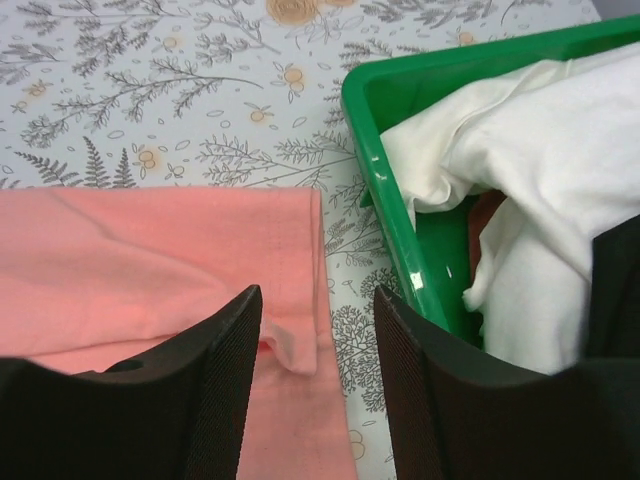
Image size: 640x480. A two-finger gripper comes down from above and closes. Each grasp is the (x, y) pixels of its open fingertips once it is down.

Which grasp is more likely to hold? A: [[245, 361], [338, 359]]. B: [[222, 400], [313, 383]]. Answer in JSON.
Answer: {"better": "A", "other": "slips"}

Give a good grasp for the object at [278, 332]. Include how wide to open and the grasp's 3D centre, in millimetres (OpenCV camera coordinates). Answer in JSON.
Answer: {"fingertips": [[249, 350], [333, 343]], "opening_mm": 46, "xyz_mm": [-16, 56, 216]}

